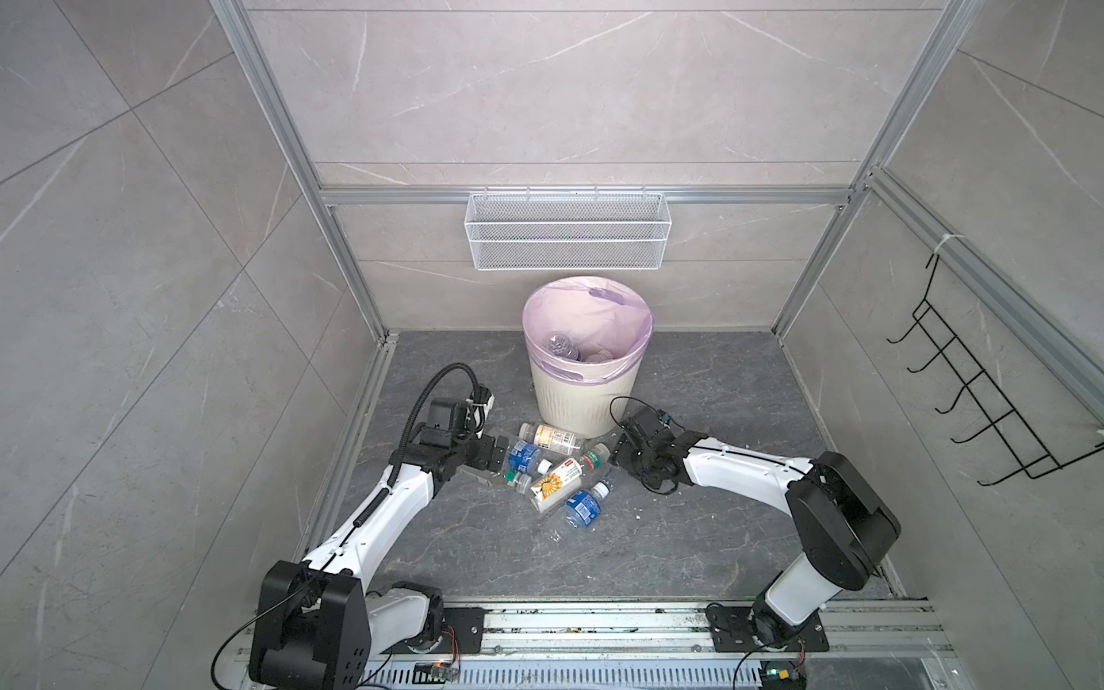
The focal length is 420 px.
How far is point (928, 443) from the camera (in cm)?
79.0
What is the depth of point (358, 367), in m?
1.190
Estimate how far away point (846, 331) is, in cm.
100.2
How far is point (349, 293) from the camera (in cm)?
110.6
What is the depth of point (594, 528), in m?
0.863
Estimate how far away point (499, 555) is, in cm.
83.8
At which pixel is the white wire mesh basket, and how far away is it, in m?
(608, 236), 0.898 m
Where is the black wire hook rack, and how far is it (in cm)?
(929, 317), 77.3 cm
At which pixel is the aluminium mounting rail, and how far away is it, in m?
(890, 632), 0.766 m
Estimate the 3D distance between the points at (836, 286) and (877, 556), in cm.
78.3
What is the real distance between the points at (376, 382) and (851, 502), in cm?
107.6
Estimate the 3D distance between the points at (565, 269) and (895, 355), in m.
0.752
